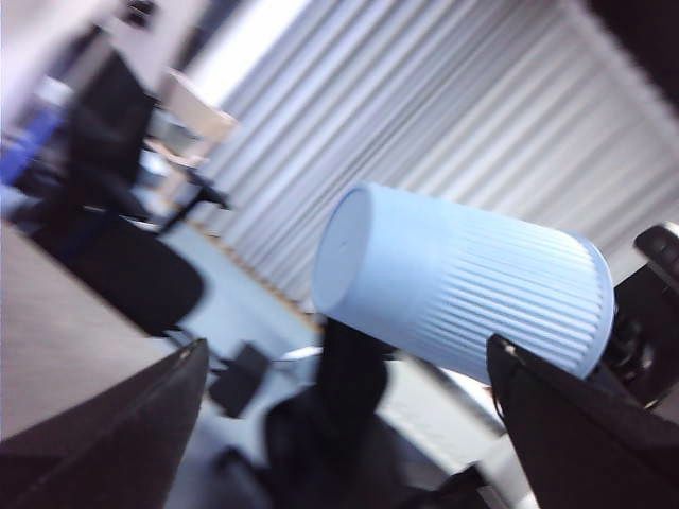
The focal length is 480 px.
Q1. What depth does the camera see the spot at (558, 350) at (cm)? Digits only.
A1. 17.7

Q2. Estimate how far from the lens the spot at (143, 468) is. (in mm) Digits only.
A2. 98

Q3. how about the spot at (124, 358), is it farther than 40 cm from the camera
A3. yes

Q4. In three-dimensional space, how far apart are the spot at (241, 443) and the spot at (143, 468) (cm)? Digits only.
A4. 228.2

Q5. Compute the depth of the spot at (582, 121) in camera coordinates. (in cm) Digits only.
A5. 306.5

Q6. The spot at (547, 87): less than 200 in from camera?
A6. yes

